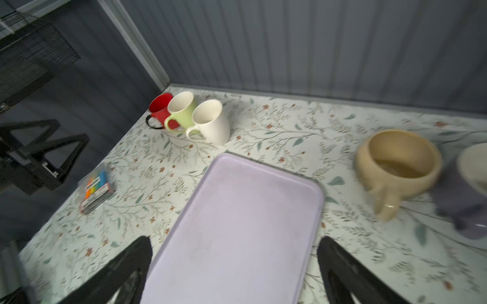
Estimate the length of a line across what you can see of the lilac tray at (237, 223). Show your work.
Physical size ≈ 27.8 cm
Opposite edges: (174, 225), (307, 263)
Apparent size = √((307 - 174)² + (263 - 225)²) = 138 px
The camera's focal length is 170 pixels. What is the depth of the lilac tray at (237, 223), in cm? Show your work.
Distance = focal length × physical size / apparent size = 170 × 27.8 / 138 = 34.2 cm
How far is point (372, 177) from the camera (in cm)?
26.0
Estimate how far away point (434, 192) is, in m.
0.282
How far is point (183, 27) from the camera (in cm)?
54.8
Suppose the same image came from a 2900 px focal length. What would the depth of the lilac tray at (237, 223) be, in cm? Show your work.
Distance = focal length × physical size / apparent size = 2900 × 27.8 / 138 = 584.2 cm
